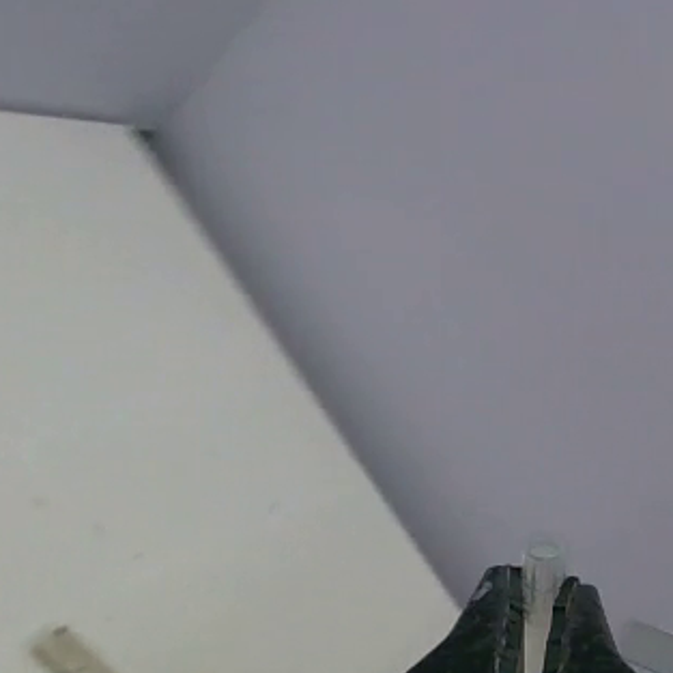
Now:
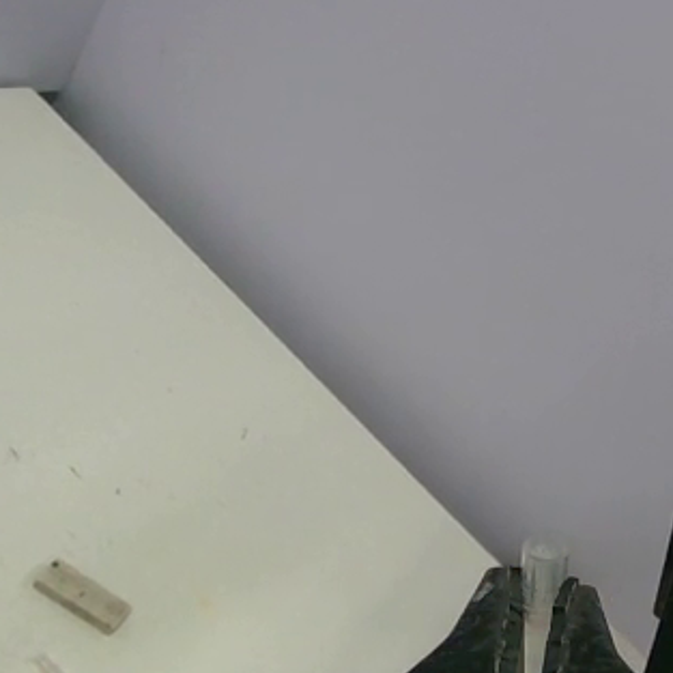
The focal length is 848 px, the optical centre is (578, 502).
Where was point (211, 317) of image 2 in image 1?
[262, 380]
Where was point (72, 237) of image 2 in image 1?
[139, 280]
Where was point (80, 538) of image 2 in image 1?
[90, 603]
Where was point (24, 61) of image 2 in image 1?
[126, 97]
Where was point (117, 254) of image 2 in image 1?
[180, 303]
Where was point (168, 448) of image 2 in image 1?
[197, 514]
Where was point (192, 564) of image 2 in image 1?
[200, 645]
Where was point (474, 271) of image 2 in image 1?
[536, 380]
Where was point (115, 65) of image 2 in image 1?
[216, 118]
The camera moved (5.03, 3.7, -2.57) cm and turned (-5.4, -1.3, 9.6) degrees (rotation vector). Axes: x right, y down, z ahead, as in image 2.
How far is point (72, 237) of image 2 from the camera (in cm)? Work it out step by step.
Same point in image 1: (139, 280)
Lens distortion: too large to triangulate
Estimated depth ~ 68.3 cm
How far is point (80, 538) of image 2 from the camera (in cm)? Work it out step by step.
Same point in image 1: (90, 603)
Lens distortion: small
With the camera's turn undone = (90, 603) rotated by (5.4, 1.3, -9.6) degrees = (137, 599)
Shift in y = 599 - 538 = 61 px
Pixels from centre = 599 - 502 = 97 px
Depth = (focal length * move down - pixels from centre * move ahead) / shift = (848 * 3.7 - 97 * (-2.57)) / 61 = (3137.6 - (-249.29)) / 61 = 3386.89 / 61 = 55.5 cm
